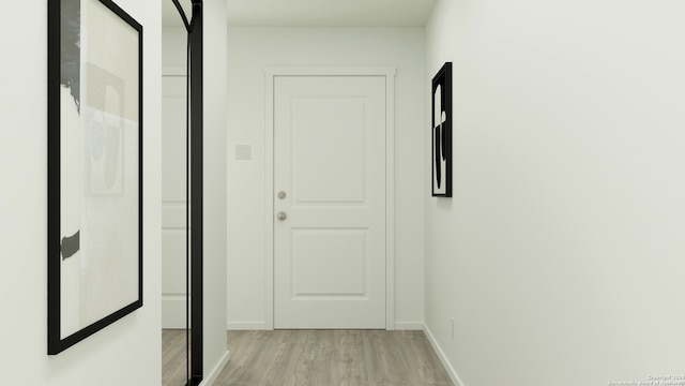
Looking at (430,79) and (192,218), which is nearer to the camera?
(192,218)

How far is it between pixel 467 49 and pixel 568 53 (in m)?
1.39

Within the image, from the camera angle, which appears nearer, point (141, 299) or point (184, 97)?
point (141, 299)

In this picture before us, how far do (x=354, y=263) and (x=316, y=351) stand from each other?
896 mm

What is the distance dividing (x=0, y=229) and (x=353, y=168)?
350 centimetres

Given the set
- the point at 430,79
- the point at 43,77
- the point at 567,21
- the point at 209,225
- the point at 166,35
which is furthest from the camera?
the point at 430,79

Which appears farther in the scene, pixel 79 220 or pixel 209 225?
pixel 209 225

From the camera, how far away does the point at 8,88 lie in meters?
1.16

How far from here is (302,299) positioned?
4.53 m

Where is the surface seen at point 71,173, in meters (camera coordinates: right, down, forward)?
(-0.69, -0.05, 1.40)

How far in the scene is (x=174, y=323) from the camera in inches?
99.3

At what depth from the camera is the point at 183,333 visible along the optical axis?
8.79 feet

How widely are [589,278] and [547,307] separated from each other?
13.0 inches

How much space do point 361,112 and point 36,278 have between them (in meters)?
3.49

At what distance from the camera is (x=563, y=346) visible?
1.68 m

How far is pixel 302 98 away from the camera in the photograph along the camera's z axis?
4.54m

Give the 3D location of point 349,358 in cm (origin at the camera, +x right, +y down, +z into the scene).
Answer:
(5, 111, 371)

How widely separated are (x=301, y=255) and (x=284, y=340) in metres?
0.71

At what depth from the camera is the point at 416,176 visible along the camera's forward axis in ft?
14.8

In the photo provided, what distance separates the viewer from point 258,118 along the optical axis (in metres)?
4.53

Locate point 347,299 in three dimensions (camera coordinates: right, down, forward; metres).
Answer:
(0.04, 0.87, 4.54)

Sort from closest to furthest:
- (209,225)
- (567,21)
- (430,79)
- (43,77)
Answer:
(43,77) < (567,21) < (209,225) < (430,79)

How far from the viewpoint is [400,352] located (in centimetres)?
389
